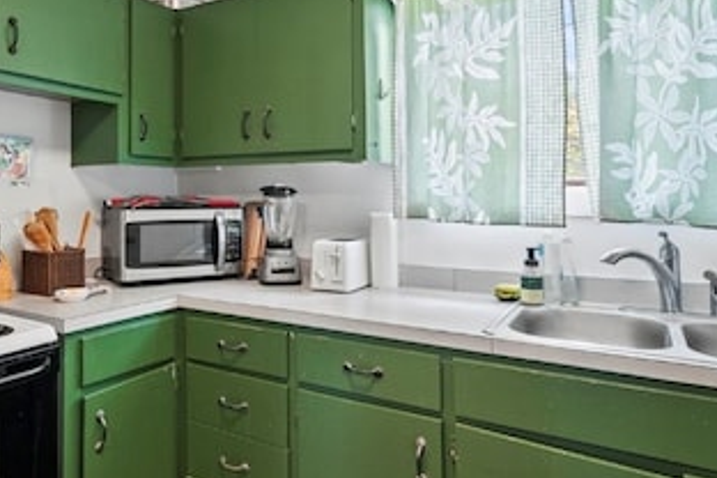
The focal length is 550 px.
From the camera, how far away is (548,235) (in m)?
2.02

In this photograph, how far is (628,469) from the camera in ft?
4.46

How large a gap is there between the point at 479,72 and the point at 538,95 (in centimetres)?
22

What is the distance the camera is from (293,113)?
2.13 m

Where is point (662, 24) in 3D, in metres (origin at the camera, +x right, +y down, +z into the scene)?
(0.90, -0.66, 1.79)

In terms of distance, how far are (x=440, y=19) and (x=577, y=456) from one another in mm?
1520

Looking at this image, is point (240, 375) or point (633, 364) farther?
point (240, 375)

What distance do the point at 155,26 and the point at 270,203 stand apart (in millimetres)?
913

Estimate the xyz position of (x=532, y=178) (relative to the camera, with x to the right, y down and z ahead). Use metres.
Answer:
(0.58, -0.22, 1.99)

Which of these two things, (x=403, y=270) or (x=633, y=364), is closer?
(x=633, y=364)

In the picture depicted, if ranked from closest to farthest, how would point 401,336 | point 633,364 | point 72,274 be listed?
point 633,364 → point 401,336 → point 72,274

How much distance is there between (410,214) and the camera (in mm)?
2166

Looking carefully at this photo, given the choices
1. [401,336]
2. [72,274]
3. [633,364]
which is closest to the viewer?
[633,364]

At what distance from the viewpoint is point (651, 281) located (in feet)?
6.27

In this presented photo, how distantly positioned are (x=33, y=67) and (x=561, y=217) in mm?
1877

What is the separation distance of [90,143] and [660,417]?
6.94 ft

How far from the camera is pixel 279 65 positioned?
2145mm

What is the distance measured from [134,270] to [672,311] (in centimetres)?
182

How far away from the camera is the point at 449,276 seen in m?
2.16

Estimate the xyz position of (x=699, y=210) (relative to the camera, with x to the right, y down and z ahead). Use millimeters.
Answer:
(983, -91, 1770)

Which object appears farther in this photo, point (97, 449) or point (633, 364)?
point (97, 449)

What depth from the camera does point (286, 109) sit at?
214 centimetres

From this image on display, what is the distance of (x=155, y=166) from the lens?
95.1 inches
